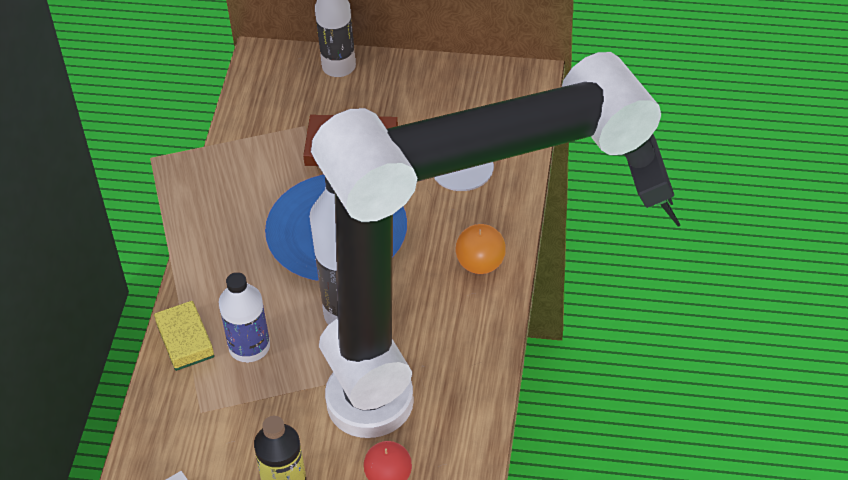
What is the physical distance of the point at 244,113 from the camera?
9.876ft

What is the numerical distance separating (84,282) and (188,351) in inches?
36.67

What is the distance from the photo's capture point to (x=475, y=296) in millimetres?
2734

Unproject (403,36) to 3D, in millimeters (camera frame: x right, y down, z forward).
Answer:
(-36, -359, 3072)

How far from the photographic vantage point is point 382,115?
299.3cm

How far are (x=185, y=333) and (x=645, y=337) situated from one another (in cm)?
131.7

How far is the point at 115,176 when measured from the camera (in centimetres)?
404.8

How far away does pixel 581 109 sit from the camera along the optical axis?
236.1 cm

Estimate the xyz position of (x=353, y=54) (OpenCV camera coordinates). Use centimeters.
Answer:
(-12.3, -32.4, 304.4)

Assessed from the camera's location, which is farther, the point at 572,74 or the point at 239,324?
the point at 239,324

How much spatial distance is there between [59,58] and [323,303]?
89.7cm

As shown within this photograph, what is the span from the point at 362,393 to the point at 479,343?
263 mm

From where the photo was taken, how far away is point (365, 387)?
247.9 centimetres

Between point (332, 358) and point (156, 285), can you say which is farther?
point (156, 285)

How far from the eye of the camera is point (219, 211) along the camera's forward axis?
2.868 meters

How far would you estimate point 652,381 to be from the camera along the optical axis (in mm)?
3616

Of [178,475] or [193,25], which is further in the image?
[193,25]
